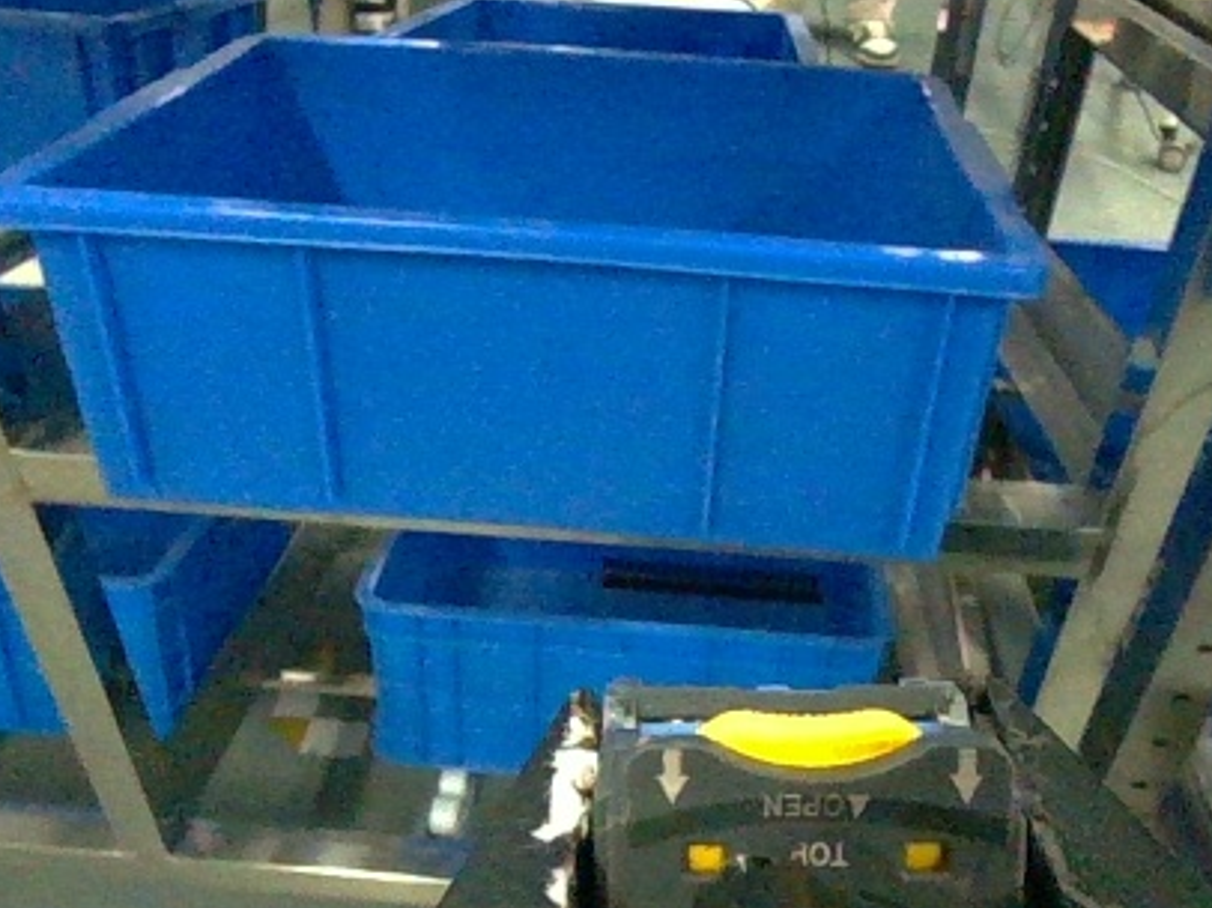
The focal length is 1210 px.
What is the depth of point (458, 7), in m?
1.156
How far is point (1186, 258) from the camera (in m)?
0.599
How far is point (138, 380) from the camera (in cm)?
58.4
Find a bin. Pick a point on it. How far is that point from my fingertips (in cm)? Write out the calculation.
Where the fingertips would meet: pixel (781, 730), depth ≈ 10.0 cm
Bin: pixel (517, 327), depth ≈ 54.9 cm
Ahead = object depth - fingertip depth = 54.9 - 10.0 = 44.9 cm
Right of the fingertips ≈ -8.1 cm
Down from the fingertips ≈ -8.3 cm
Total distance = √(ahead² + right² + down²) = √(44.9² + (-8.1)² + (-8.3)²) = 46.4 cm
